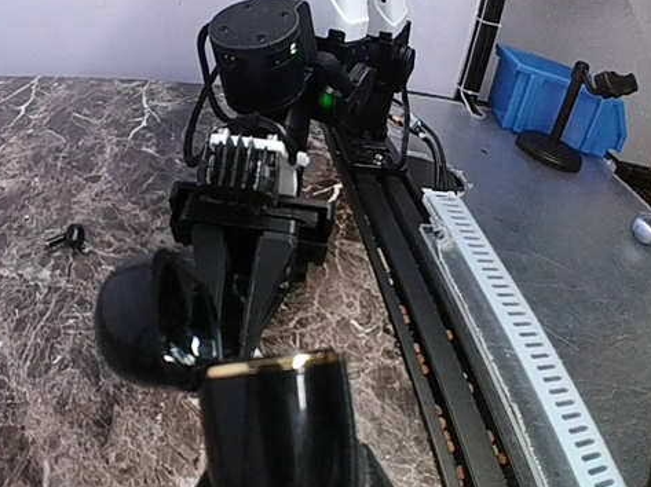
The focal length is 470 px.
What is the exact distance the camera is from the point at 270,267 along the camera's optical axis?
0.867 ft

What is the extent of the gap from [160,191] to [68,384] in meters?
0.21

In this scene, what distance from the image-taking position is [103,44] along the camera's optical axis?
0.64 m

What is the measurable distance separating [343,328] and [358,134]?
299 mm

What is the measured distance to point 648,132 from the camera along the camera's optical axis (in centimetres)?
114.9

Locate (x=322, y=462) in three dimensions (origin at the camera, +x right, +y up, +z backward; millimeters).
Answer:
(0, -29, -58)

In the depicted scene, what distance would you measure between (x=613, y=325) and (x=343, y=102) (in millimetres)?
302

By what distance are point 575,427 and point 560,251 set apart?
219 mm

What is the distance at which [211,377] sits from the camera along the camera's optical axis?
0.06 metres

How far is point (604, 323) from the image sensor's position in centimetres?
36.4

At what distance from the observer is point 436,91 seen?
787 mm

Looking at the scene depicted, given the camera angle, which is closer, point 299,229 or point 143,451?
point 143,451

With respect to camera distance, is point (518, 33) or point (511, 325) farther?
point (518, 33)

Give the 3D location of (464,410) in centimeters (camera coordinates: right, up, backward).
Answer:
(8.8, -10.4, -27.6)

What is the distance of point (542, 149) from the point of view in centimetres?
63.9

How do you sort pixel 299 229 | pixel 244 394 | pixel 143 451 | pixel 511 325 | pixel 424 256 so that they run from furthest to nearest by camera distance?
pixel 424 256, pixel 511 325, pixel 299 229, pixel 143 451, pixel 244 394

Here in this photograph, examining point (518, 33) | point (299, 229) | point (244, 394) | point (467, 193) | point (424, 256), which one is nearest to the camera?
point (244, 394)

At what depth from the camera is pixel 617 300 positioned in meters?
0.40

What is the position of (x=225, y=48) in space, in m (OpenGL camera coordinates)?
(-0.057, 0.113, -0.254)

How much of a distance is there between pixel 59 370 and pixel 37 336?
1.25 inches

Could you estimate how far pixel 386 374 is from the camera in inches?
11.35

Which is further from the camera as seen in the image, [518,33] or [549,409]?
[518,33]

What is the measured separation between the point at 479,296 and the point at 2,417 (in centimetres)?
34.1
